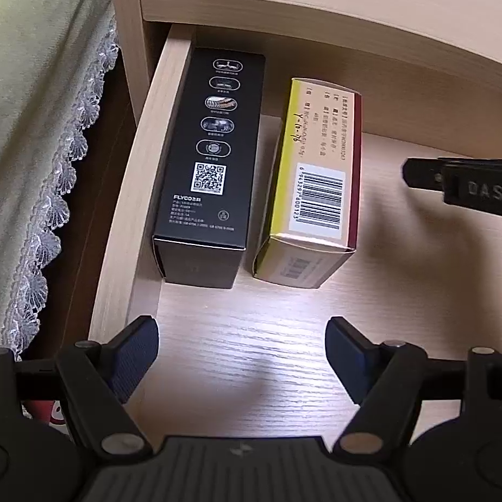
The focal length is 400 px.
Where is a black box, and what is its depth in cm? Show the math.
Pixel: (201, 222)
Edge pixels: (166, 162), (253, 173)
Size in the image = √((253 - 166)² + (173 - 162)²) = 88 px
True size ≈ 3.9 cm
Distance = focal length · true size / size in the image = 400 · 3.9 / 88 = 17.7 cm
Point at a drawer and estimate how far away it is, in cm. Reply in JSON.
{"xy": [437, 276], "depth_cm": 25.1}
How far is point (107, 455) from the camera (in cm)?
5.8
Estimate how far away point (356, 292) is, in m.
0.245
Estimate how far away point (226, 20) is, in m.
0.184
